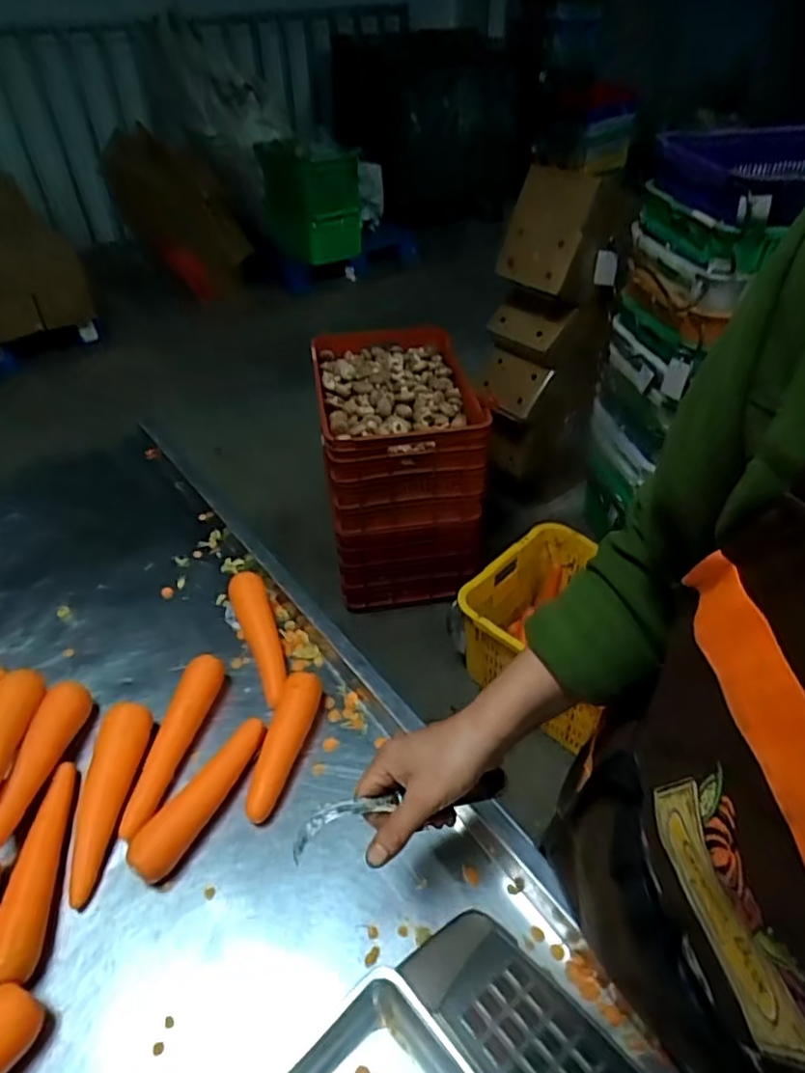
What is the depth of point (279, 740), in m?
0.637
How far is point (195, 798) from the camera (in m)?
0.599
